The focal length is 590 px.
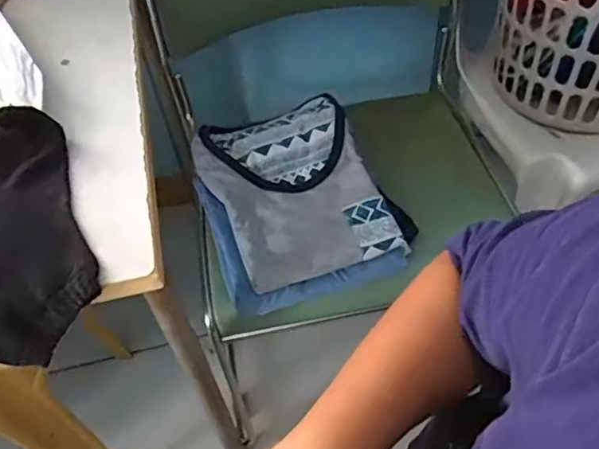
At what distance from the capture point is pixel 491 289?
1.101 ft

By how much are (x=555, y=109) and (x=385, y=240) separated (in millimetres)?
390

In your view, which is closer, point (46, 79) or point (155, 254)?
point (155, 254)

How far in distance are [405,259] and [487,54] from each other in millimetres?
461

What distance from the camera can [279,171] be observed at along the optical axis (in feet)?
2.53

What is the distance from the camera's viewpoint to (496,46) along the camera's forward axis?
983 mm

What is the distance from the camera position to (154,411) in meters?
1.22

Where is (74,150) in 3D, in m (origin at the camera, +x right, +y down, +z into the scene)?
(-0.206, -0.068, 0.537)

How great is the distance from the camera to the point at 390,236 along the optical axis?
70.8 cm

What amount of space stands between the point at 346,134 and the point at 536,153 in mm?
318

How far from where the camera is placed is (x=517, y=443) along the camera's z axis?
0.828 ft

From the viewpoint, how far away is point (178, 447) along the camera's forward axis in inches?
40.50

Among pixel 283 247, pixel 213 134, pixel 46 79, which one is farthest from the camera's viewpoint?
pixel 213 134

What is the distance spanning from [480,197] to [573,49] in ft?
0.76

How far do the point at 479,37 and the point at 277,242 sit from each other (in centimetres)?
54.3

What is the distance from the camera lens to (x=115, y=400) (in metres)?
1.19

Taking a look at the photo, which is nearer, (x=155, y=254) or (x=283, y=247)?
(x=155, y=254)

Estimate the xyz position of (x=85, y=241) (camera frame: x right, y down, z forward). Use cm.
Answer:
(-17.3, 1.4, 47.3)

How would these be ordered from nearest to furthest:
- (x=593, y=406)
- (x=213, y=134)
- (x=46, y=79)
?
1. (x=593, y=406)
2. (x=46, y=79)
3. (x=213, y=134)

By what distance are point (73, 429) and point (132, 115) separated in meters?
0.51

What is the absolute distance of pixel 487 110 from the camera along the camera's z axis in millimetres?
957

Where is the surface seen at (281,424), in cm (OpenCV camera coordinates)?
(-3.3, 36.7, 107.2)

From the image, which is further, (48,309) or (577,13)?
(577,13)
